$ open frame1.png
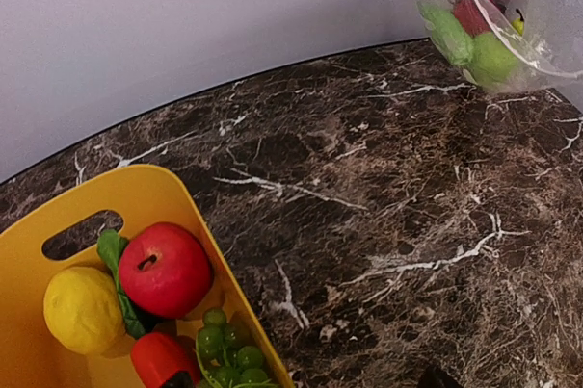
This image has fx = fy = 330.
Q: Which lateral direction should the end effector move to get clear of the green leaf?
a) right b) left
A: a
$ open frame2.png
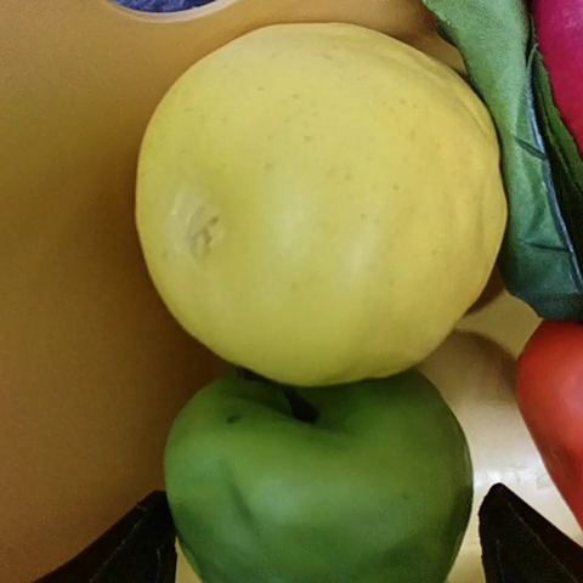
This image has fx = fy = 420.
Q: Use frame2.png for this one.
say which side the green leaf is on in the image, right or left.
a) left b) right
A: b
